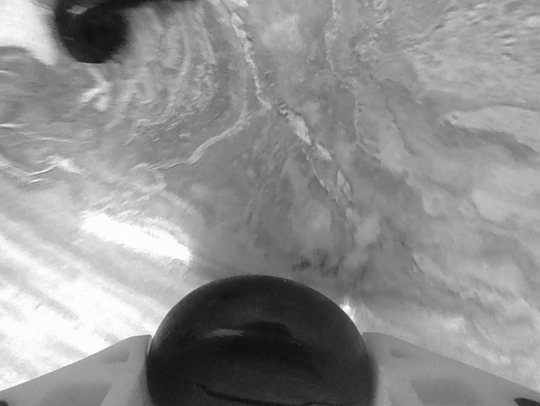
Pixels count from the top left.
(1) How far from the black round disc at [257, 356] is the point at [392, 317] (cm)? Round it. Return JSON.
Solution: {"result_cm": 5}
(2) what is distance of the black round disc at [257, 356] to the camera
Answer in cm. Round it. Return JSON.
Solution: {"result_cm": 7}
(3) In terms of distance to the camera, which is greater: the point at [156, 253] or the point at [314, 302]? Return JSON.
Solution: {"result": "point at [156, 253]"}
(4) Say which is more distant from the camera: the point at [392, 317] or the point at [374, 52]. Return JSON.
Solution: {"result": "point at [392, 317]"}
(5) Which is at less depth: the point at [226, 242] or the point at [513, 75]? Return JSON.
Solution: {"result": "point at [513, 75]"}
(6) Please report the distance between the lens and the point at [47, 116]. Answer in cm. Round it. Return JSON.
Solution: {"result_cm": 10}
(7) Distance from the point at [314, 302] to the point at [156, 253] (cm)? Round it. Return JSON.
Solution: {"result_cm": 6}
